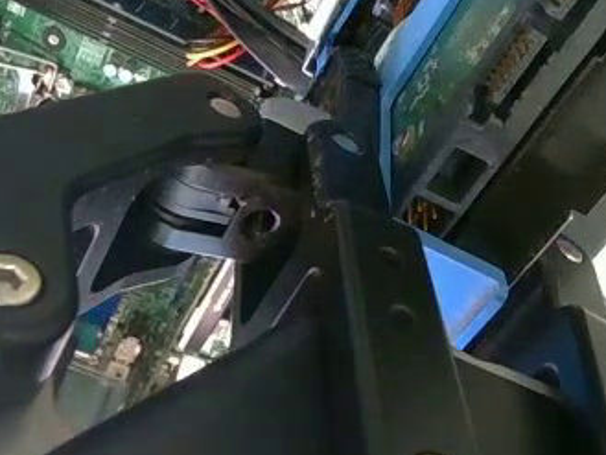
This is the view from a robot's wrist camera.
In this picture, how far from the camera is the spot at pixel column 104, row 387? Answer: ~44.0cm
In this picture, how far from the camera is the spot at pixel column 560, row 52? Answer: ~10.4cm
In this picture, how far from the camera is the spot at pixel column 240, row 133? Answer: ~10.5cm
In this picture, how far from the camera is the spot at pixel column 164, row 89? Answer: ~10.6cm
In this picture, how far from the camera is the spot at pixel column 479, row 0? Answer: ~11.9cm
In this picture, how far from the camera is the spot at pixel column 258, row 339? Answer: ~8.1cm
